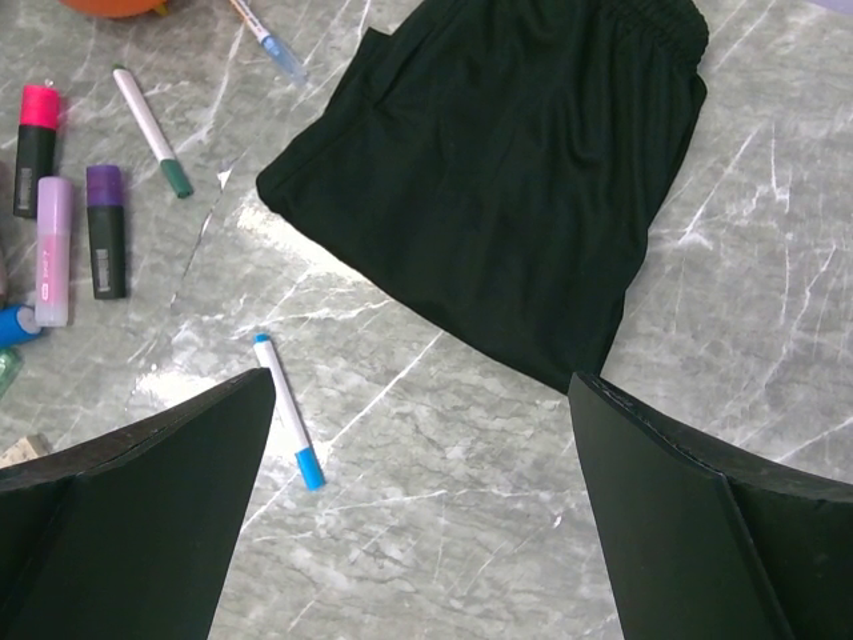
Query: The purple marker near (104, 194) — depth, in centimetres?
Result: 40.5 centimetres.
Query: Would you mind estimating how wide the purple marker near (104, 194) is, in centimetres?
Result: That'd be about 2.5 centimetres.
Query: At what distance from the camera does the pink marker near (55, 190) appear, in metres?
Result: Looks like 0.407 metres.
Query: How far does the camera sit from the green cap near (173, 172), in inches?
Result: It's roughly 16.2 inches from the lens.
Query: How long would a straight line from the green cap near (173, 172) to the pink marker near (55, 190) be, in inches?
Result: My estimate is 3.7 inches.
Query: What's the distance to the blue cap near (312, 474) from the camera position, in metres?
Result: About 0.388 metres from the camera.
